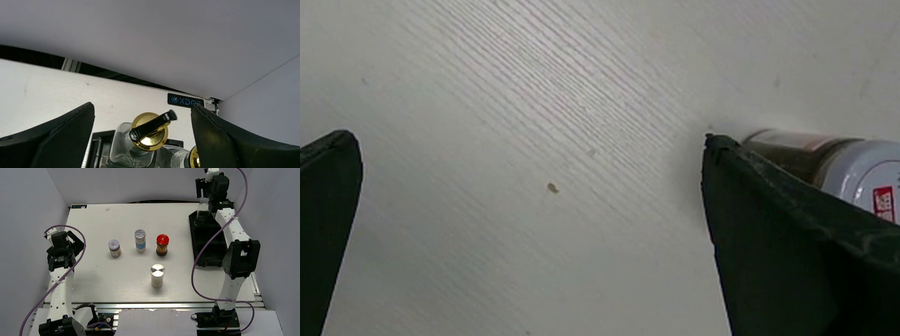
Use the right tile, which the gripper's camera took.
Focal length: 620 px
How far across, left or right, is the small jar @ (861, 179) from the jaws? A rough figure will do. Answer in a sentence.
Taken left-right from the claw, the small jar @ (861, 179) is located 146 millimetres to the right.

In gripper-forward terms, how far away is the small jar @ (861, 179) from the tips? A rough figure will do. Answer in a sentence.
The forward offset of the small jar @ (861, 179) from the gripper's fingertips along the gripper's axis is 60 millimetres.

